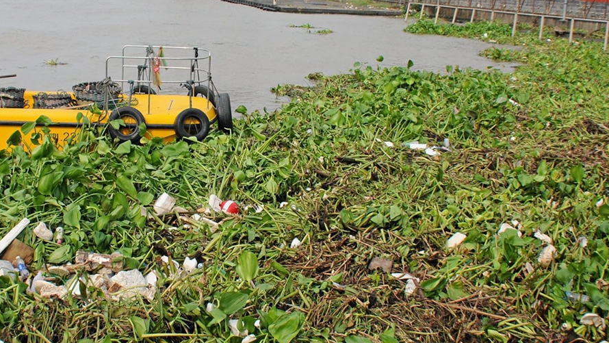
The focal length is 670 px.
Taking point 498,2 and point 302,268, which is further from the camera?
point 498,2

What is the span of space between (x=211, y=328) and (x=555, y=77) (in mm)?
11173

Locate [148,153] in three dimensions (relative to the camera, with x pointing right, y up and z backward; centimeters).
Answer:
(-150, 18, -651)

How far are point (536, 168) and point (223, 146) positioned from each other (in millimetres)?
3183

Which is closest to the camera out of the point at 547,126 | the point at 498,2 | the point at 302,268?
the point at 302,268

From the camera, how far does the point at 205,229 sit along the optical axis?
5.11 metres

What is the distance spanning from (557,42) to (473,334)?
21061 millimetres

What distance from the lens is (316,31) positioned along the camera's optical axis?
2919 cm

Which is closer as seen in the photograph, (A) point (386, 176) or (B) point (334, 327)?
(B) point (334, 327)

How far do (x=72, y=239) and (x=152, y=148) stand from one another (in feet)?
6.46

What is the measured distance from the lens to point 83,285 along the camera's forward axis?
13.1 feet

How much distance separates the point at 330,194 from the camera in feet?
19.1

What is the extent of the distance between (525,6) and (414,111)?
87.1 ft

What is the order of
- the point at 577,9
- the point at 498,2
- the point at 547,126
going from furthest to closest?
the point at 498,2
the point at 577,9
the point at 547,126

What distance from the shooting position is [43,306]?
12.9ft

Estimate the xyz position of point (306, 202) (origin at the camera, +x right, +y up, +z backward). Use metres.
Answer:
(0.02, -0.26, -5.65)

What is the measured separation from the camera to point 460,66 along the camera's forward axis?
60.3 ft

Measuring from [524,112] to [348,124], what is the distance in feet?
9.37

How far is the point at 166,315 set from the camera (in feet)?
12.6

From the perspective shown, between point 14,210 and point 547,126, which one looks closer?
point 14,210

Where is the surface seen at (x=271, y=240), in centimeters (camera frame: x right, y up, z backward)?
(-24, -52, -510)

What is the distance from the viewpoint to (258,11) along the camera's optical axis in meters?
43.4

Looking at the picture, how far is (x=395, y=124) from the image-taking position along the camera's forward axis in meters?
8.05
